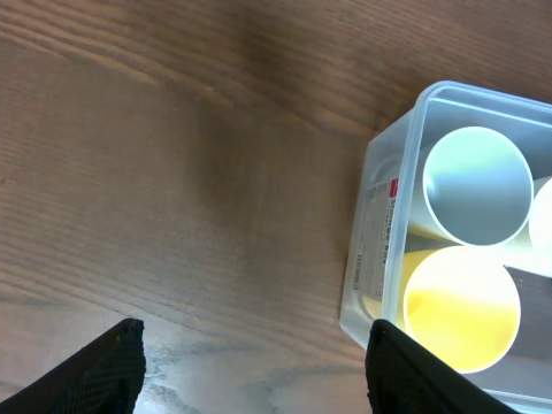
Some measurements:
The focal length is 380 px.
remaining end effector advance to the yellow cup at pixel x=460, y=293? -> 12.3 centimeters from the fingertips.
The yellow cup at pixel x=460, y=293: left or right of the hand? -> Right, that's it.
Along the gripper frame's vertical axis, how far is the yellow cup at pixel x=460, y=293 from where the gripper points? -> It's 8.5 centimeters down.
